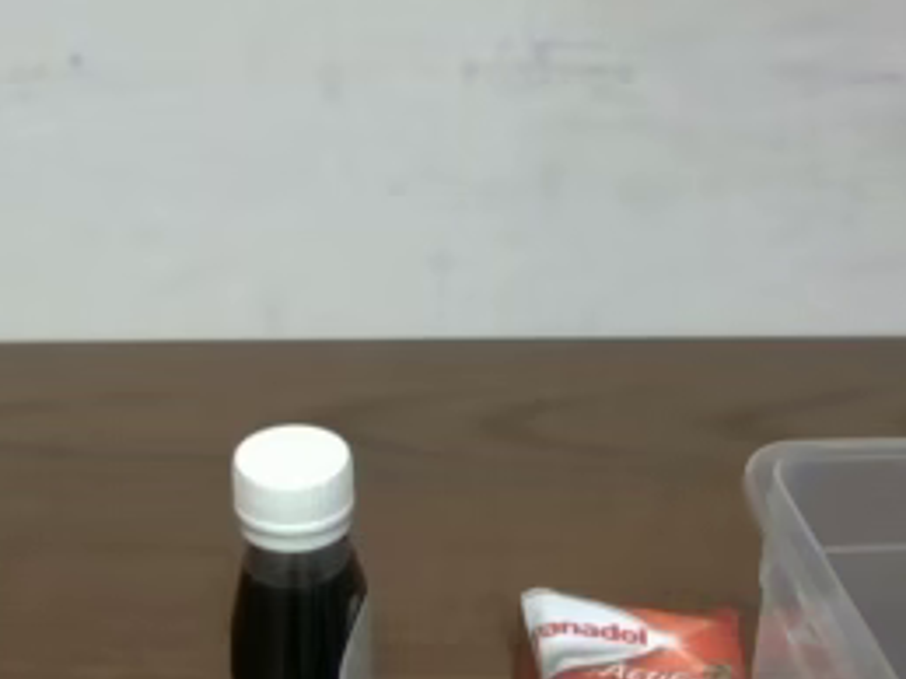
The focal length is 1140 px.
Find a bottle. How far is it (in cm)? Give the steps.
Position in the image: (302, 593)
Edges: (233, 631), (370, 625)
Size in pixels = √((370 - 233)² + (631 - 625)²) = 137 px
Actual size ≈ 3.5 cm
Distance from the camera = focal length × actual size / size in pixels = 1140 × 3.5 / 137 = 29.1 cm
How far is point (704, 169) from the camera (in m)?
0.573
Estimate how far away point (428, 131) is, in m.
0.559
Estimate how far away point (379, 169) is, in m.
0.569
